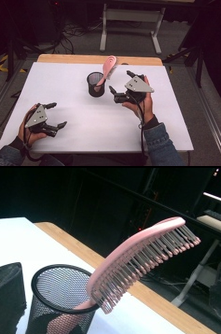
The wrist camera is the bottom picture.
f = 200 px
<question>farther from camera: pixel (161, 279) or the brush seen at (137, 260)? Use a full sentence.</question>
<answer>Comparing the brush seen at (137, 260) and pixel (161, 279), the more distant object is pixel (161, 279).</answer>
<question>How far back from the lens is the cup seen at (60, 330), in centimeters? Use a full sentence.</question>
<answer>From the viewpoint of this photo, the cup seen at (60, 330) is 22.5 cm away.</answer>
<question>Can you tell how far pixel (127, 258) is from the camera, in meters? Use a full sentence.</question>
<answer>In this image, the depth of pixel (127, 258) is roughly 0.168 m.</answer>
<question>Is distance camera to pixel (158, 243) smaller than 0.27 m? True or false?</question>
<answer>true</answer>
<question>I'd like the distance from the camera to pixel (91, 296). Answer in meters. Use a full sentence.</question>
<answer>The distance from the camera to pixel (91, 296) is 0.199 m.</answer>
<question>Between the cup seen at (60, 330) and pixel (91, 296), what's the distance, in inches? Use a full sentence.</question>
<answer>The estimated distance from pixel (91, 296) to the cup seen at (60, 330) is 2.6 in.</answer>
